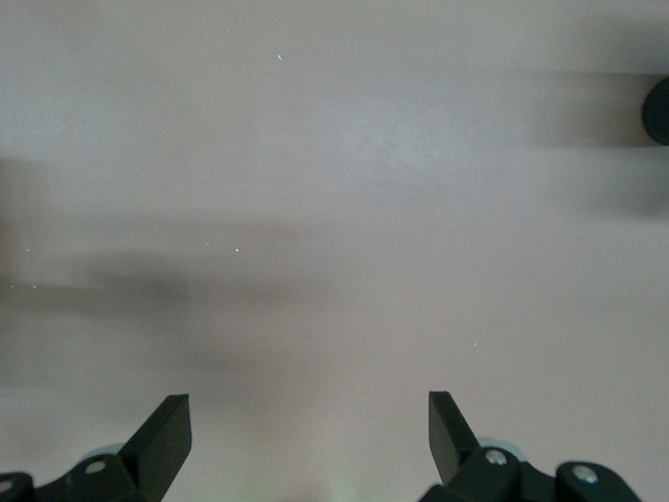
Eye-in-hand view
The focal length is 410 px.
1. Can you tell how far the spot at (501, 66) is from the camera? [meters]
0.550 m
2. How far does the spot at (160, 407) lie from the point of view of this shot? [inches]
6.5 in
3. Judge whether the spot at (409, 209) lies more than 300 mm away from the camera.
Yes
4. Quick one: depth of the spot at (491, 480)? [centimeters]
9.7 cm
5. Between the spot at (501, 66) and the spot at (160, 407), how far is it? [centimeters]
58.2 cm
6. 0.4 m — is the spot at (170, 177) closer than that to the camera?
No
